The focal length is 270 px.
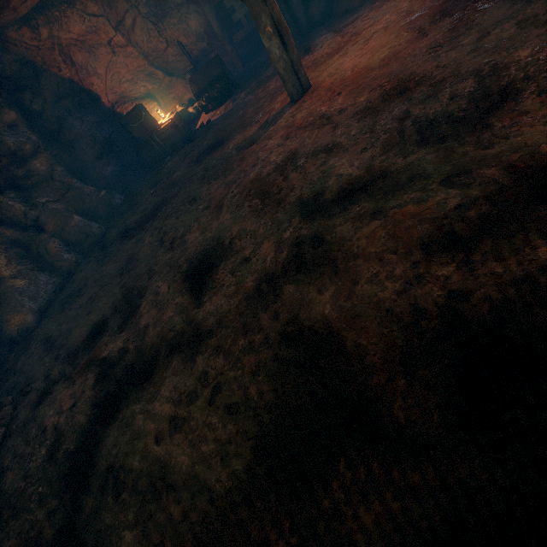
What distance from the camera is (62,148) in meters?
10.5

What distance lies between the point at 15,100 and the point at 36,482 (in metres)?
11.9

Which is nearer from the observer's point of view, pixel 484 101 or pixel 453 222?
pixel 453 222

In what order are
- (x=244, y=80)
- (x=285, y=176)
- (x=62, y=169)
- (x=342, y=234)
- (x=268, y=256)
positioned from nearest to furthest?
1. (x=342, y=234)
2. (x=268, y=256)
3. (x=285, y=176)
4. (x=62, y=169)
5. (x=244, y=80)

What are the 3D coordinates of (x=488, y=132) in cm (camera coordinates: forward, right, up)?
(285, 224, 147)

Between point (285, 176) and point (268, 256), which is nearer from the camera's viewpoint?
point (268, 256)

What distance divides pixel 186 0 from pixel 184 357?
14780 mm

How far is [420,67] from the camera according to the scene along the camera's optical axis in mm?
4129

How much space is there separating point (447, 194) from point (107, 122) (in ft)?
45.9

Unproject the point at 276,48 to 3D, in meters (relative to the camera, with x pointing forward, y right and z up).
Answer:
(5.72, 0.06, 4.71)

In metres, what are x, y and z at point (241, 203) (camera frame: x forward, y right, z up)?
(4.76, -0.56, 1.21)

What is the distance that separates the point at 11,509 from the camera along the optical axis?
316 cm

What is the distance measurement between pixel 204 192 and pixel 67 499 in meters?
5.10

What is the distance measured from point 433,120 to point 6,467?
727 cm

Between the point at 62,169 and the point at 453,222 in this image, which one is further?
the point at 62,169

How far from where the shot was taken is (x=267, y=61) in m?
10.6

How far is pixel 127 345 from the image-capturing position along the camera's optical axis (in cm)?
410

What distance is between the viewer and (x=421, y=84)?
12.9ft

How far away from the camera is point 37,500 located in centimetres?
312

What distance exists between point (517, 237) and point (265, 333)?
2.26 m

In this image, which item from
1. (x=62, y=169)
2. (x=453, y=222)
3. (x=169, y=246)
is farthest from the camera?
(x=62, y=169)

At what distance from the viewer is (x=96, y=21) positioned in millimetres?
10078

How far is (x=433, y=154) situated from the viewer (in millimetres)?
3055
